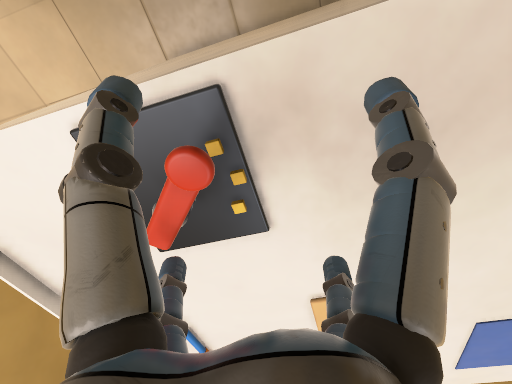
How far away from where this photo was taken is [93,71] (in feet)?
3.177

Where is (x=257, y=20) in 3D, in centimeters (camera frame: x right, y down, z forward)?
(0.5, -62.1, 86.5)

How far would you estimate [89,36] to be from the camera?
90.0 cm

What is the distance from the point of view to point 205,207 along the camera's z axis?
23.3cm

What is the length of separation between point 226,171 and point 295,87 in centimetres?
8.7

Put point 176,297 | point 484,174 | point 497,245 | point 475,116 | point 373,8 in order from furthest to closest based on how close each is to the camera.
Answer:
point 497,245, point 484,174, point 475,116, point 373,8, point 176,297

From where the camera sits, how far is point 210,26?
2.877ft

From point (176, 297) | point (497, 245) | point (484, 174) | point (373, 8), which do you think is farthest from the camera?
point (497, 245)

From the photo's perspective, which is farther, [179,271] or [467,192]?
[467,192]

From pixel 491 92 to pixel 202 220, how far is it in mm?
259

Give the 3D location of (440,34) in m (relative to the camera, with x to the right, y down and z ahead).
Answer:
(0.121, -0.103, 0.157)

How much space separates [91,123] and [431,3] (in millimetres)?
200

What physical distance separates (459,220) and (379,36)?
0.677 ft

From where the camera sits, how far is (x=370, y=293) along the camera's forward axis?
1.80 inches

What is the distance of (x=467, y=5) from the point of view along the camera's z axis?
0.148 m

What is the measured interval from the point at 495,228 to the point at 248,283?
0.931 ft

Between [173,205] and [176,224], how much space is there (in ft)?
0.052

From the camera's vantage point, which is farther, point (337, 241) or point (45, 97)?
point (45, 97)

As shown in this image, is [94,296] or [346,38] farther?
[346,38]

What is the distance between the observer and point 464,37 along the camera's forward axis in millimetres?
158

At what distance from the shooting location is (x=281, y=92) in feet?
0.587

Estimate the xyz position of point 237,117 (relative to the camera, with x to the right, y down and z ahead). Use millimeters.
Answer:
(-15, -59, 190)

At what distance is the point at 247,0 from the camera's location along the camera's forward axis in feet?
2.732
